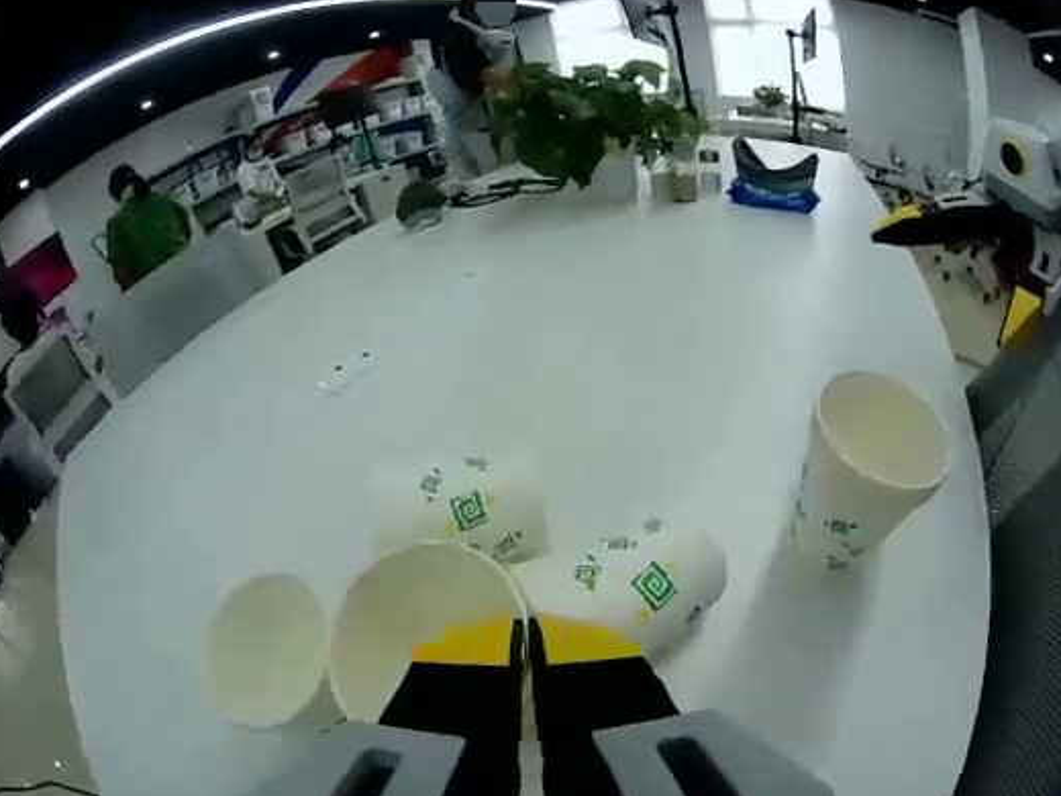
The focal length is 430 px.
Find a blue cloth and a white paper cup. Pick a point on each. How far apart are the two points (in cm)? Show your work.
Blue cloth: pixel (747, 194), depth ≈ 63.3 cm
White paper cup: pixel (480, 505), depth ≈ 20.9 cm
Gap across the image ≈ 62.0 cm
Depth gap = 63.3 − 20.9 = 42.4 cm
Straight-line distance = √(gap across the image² + depth gap²) = √(62.0² + 42.4²) = 75.1 cm
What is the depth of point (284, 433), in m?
0.388
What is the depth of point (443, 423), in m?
0.347
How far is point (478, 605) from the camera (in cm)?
12.9
